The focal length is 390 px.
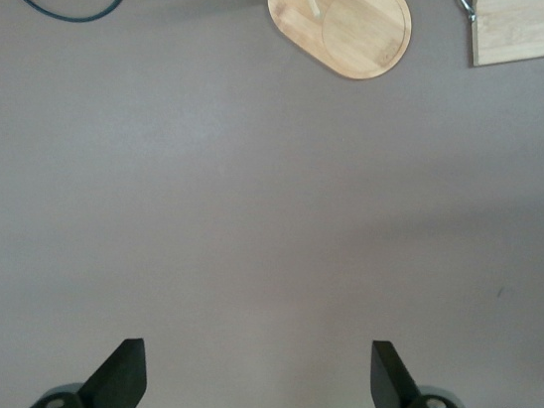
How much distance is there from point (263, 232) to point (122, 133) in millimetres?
276

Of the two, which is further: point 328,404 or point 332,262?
point 328,404

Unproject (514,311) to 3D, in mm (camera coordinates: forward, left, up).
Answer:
(616, -402, -177)

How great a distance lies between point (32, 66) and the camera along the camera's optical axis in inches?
24.36

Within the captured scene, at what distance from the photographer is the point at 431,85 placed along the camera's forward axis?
1.881 ft

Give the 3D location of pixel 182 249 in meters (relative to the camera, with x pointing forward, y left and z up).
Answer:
(0.647, 0.150, -0.077)

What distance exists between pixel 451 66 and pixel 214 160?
384mm

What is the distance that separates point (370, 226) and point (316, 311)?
17.0 cm

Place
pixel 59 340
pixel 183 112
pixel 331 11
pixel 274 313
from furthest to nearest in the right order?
pixel 59 340 → pixel 274 313 → pixel 183 112 → pixel 331 11

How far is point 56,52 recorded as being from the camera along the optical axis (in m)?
0.61

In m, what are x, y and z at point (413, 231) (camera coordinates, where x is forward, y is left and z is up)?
(0.610, -0.227, -0.045)

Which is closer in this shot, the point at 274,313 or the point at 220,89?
the point at 220,89

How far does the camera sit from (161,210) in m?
0.64

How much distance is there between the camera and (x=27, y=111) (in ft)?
2.07

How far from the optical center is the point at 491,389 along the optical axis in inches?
25.22

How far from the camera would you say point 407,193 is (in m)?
0.60

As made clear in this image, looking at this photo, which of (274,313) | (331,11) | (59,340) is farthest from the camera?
(59,340)

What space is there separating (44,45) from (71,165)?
7.37 inches

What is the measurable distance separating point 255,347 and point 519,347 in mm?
448

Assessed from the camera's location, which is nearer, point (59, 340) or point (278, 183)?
point (278, 183)

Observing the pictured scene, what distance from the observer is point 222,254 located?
642 millimetres

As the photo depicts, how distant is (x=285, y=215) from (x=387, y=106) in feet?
0.76

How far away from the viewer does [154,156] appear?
2.052 ft
